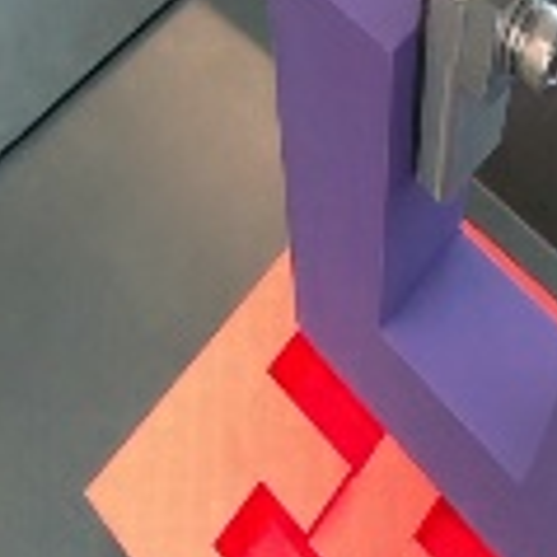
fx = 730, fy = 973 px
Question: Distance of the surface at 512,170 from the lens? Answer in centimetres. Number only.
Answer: 47.6

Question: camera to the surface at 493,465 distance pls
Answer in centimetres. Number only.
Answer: 16.4

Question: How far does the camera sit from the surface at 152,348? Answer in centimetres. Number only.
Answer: 47.1

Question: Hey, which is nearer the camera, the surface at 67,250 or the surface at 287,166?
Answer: surface at 287,166

